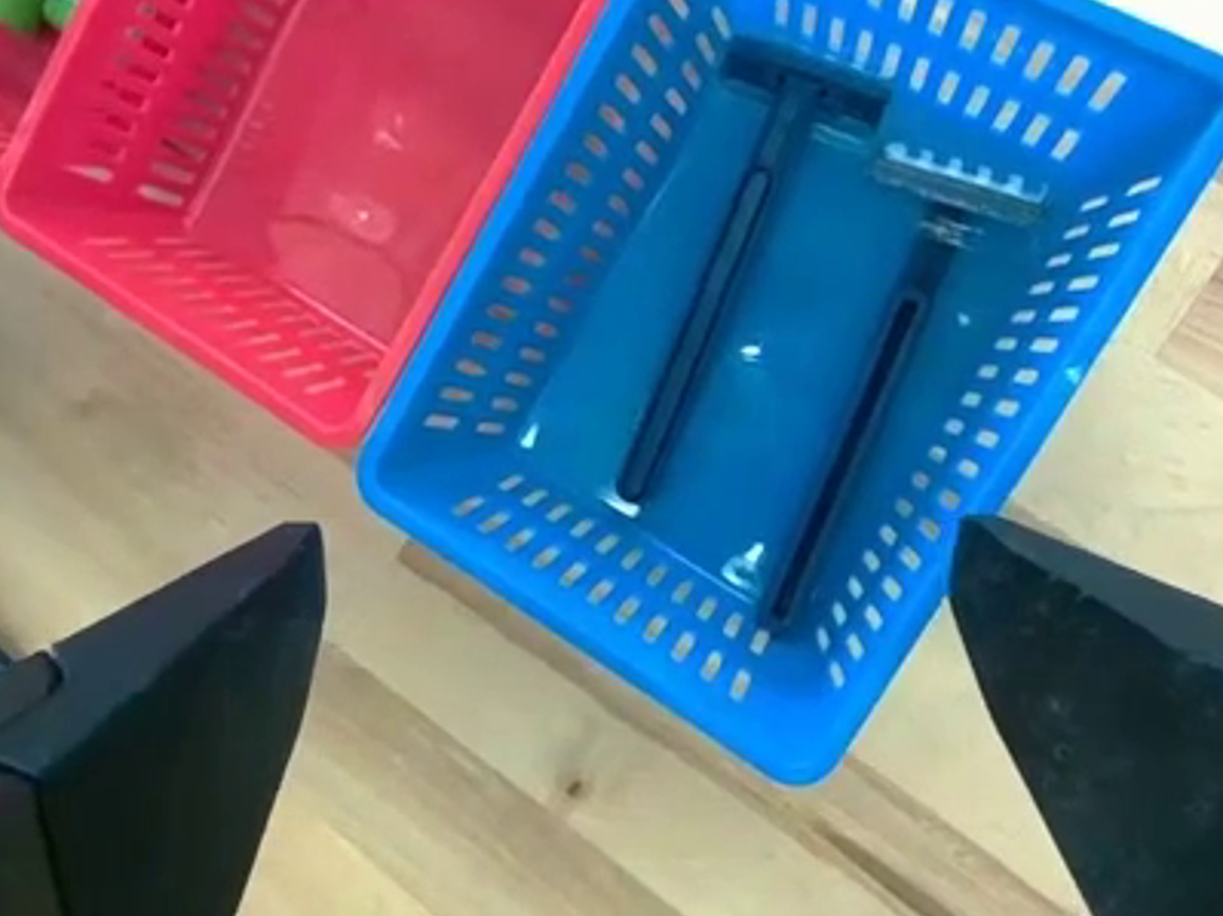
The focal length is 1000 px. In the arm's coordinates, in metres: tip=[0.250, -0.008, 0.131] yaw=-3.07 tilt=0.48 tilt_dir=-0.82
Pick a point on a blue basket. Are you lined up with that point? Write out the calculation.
Blue basket: at (510, 522)
Where the gripper would land: (793, 494)
Offset right in the picture: about -0.059 m
Offset up in the picture: about -0.005 m
Picture right, in the arm's axes = (cos(yaw), sin(yaw)) = (cos(-3.07), sin(-3.07)) = (-0.997, -0.072)
Picture up, in the arm's axes = (-sin(yaw), cos(yaw)) = (0.072, -0.997)
Move = offset right * picture right + offset up * picture up = -0.059 * (-0.997, -0.072) + (-0.005) * (0.072, -0.997) = (0.058, 0.009) m
Goal = tip + move = (0.250, -0.008) + (0.058, 0.009) = (0.308, 0.001) m
Length of the move = sqrt(0.058^2 + 0.009^2) = 0.059 m
Lined up (within 0.02 m)? 0.059 >= 0.02, so no
